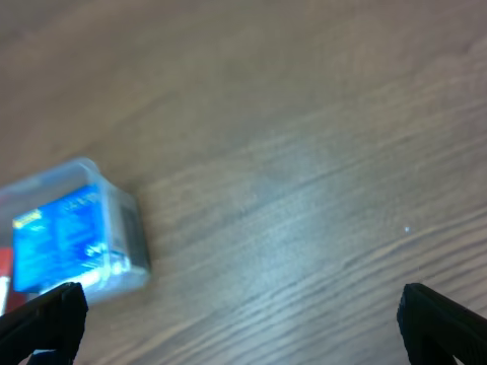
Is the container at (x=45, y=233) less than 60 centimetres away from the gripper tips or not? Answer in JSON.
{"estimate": true}
